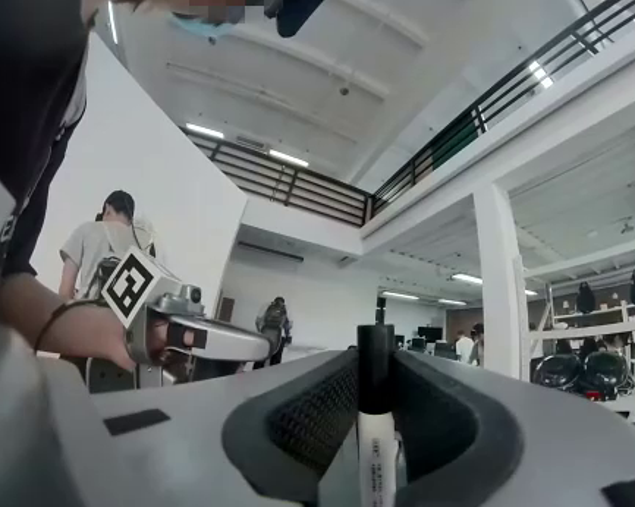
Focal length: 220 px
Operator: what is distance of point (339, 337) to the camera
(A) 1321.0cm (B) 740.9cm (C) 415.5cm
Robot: (C) 415.5cm
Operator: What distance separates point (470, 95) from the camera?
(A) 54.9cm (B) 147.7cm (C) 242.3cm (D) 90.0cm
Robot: (C) 242.3cm
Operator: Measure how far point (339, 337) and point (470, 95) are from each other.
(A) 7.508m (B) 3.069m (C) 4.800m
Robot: (C) 4.800m
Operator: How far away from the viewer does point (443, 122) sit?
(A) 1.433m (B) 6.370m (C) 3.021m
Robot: (C) 3.021m
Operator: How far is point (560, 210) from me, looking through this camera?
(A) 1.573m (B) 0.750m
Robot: (A) 1.573m
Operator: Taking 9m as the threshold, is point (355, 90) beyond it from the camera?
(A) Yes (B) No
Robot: (B) No
